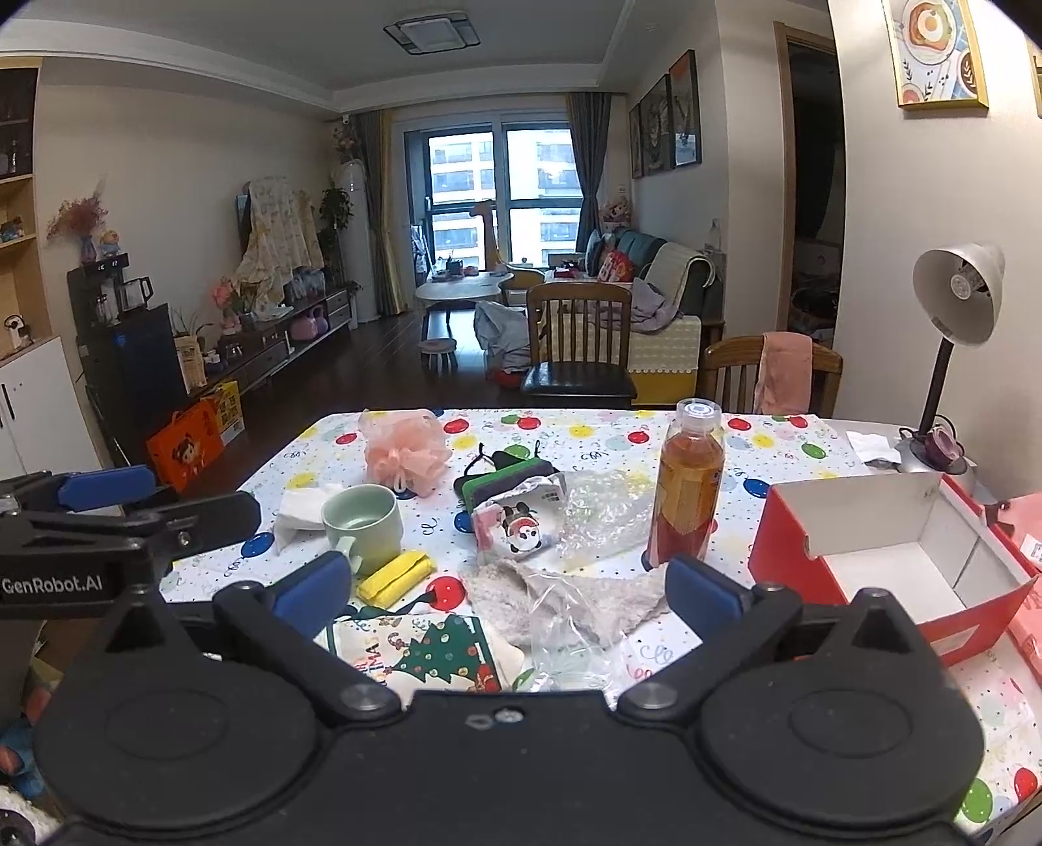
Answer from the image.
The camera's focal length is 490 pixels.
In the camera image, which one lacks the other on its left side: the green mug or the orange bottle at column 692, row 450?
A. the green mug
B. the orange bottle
A
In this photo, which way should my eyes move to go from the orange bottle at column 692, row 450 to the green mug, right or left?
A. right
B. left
B
